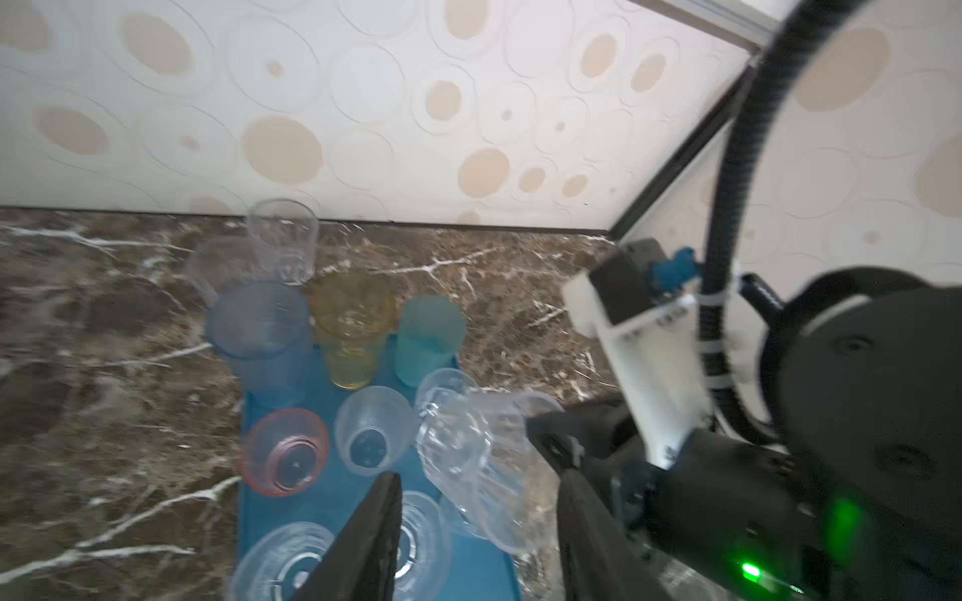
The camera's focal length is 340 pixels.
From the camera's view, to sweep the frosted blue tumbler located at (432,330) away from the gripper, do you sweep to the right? no
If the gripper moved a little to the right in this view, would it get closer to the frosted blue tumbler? no
